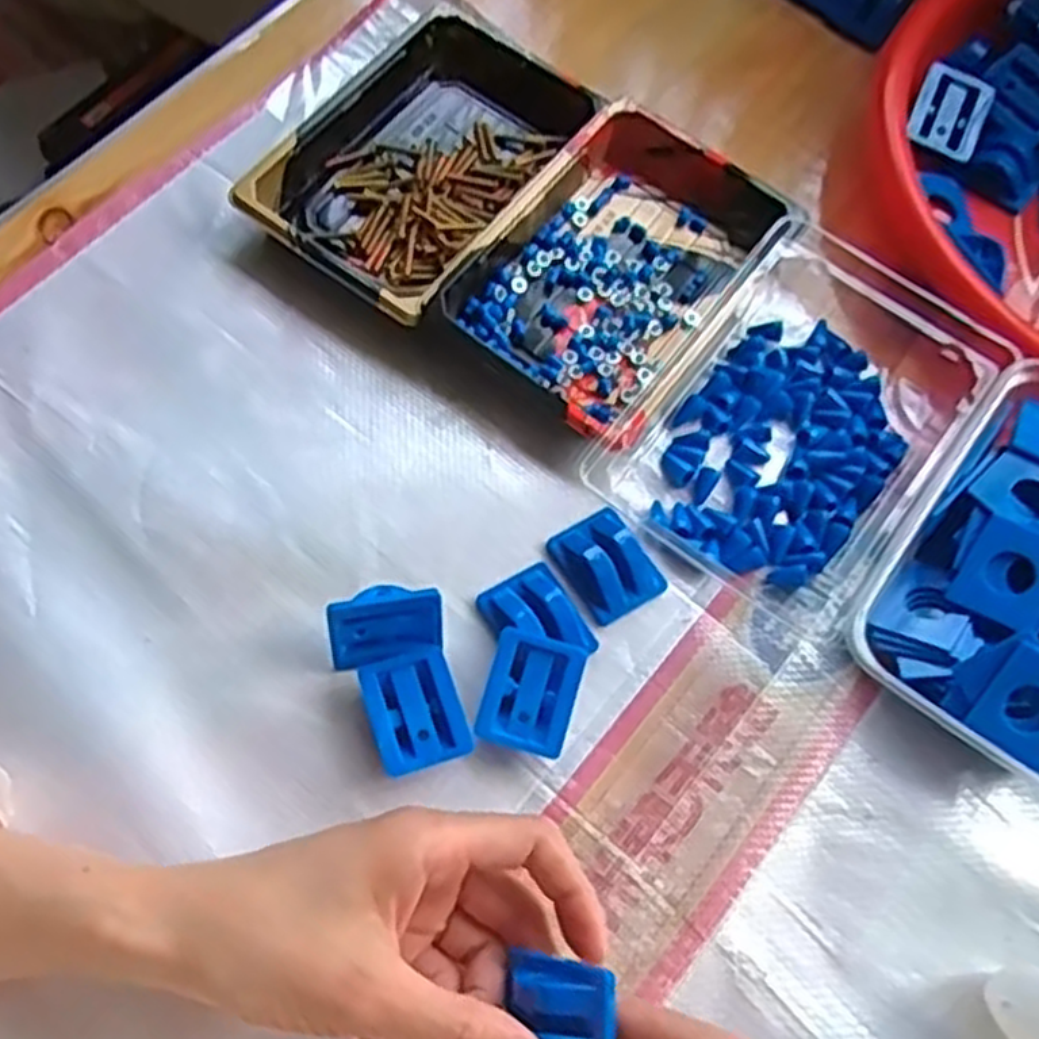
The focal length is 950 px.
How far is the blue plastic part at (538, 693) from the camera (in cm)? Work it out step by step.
Edges: (546, 637), (514, 750)
Actual span: about 4.6 cm
Span in pixels = sqrt((546 - 514)^2 + (750 - 637)^2) = 117 px
Depth = focal length * actual span / span in pixels = 950 * 4.6 / 117 = 37.4 cm
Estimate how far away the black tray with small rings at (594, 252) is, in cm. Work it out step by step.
Edges: (706, 149), (516, 371)
Actual span: about 13.4 cm
Span in pixels = sqrt((706 - 516)^2 + (371 - 149)^2) = 292 px
Depth = focal length * actual span / span in pixels = 950 * 13.4 / 292 = 43.6 cm
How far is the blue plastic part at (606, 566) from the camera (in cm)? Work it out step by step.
Edges: (574, 523), (636, 609)
Actual span: about 4.4 cm
Span in pixels = sqrt((636 - 574)^2 + (609 - 523)^2) = 106 px
Depth = focal length * actual span / span in pixels = 950 * 4.4 / 106 = 39.4 cm
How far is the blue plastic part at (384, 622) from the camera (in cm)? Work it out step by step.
Edges: (328, 635), (442, 606)
Actual span: about 4.6 cm
Span in pixels = sqrt((442 - 328)^2 + (635 - 606)^2) = 118 px
Depth = focal length * actual span / span in pixels = 950 * 4.6 / 118 = 37.0 cm
